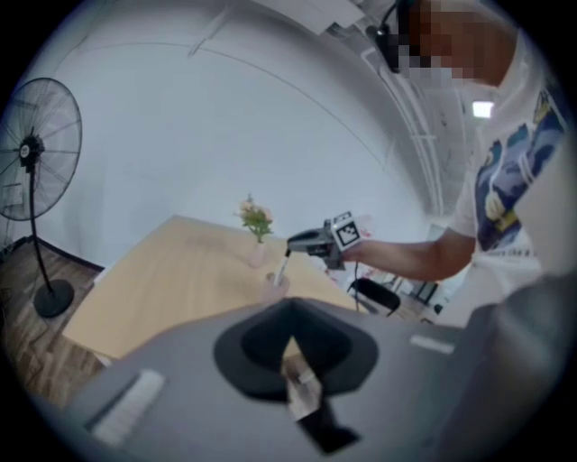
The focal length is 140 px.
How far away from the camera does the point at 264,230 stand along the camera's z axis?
612 millimetres

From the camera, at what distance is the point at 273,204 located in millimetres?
1172

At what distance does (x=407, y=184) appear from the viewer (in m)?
2.10

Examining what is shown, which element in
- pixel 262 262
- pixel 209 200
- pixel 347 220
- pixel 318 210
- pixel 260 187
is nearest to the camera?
pixel 347 220

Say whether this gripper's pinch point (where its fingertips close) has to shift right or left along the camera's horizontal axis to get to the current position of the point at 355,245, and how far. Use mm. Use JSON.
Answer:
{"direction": "right", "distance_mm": 168}

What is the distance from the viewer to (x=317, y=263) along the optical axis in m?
1.60

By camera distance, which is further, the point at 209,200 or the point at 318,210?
the point at 318,210

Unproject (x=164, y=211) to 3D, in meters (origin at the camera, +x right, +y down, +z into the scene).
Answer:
(-0.958, -0.145, 0.821)

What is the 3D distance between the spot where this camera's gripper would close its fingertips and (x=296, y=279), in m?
0.57

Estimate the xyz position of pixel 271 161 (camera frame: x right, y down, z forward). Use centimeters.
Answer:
(-14.6, -56.6, 104.8)

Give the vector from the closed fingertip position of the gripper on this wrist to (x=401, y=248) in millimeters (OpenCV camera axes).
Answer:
(298, -4, 198)

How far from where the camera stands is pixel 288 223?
1.29m

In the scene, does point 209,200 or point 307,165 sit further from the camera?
point 307,165

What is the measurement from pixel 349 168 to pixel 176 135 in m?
1.65

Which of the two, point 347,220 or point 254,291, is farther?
point 254,291

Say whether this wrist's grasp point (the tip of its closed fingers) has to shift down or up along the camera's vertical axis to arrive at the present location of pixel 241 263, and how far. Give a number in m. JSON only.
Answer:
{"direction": "down", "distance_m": 0.102}

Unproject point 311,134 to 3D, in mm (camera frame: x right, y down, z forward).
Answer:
(202, -884, 1098)

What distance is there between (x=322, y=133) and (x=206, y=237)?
132.7 centimetres

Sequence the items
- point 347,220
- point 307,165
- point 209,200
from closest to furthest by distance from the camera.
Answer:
point 347,220
point 209,200
point 307,165

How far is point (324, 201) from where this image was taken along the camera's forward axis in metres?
1.38

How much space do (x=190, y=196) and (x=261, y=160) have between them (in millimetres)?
620

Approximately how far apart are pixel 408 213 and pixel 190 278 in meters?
3.68

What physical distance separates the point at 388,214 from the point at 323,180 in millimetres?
1549

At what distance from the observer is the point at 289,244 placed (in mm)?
370

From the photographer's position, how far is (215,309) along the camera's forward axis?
1.057 ft

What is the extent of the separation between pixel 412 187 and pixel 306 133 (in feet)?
8.94

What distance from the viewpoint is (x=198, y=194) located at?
89.8 centimetres
